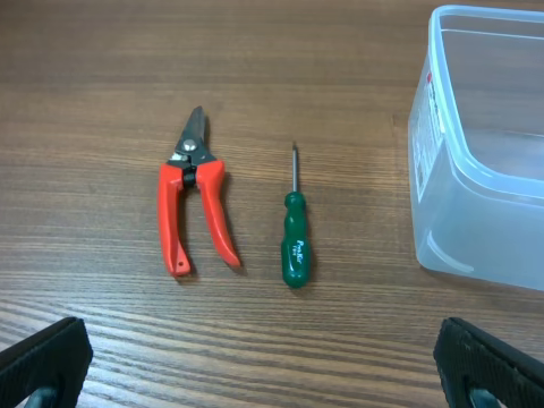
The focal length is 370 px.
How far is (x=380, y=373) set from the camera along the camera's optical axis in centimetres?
20.3

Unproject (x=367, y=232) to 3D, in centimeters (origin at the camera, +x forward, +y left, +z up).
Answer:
(26.3, -6.8, -2.1)

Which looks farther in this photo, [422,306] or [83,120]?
[83,120]

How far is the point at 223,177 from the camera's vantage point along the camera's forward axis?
0.933 feet

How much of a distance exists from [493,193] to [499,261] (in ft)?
0.243

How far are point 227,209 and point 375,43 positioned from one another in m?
0.303

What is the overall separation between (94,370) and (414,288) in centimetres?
19.7

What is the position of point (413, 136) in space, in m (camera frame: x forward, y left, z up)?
(0.299, -0.114, 0.055)

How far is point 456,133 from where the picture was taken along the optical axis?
18.0 centimetres

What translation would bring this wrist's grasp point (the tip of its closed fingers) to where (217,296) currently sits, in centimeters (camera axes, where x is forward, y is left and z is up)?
(13.6, 3.2, -2.4)

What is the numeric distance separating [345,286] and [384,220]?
0.210 feet

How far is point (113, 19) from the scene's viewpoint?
0.486 m

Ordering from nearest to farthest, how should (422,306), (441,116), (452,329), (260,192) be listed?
(452,329), (441,116), (422,306), (260,192)

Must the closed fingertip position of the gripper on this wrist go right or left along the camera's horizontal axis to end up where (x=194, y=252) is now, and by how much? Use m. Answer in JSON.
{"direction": "left", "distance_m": 0.051}

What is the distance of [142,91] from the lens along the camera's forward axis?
14.84 inches

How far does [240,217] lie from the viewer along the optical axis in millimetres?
272

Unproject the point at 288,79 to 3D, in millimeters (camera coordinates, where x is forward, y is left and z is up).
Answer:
(391, -17, 132)

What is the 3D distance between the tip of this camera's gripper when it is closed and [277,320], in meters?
0.132

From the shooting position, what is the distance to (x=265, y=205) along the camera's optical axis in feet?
0.915

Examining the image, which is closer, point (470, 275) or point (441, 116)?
point (441, 116)

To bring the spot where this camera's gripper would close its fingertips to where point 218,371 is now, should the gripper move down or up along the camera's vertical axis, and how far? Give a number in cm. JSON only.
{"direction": "down", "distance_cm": 5.9}

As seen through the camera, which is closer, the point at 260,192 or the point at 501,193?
the point at 501,193

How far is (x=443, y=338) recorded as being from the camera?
0.093 m

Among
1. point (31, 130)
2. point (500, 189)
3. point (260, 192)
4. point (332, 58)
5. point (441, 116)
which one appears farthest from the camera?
point (332, 58)

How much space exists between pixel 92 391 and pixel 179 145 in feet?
0.611

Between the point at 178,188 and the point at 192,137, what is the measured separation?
0.057m

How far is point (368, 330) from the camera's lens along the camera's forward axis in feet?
0.718
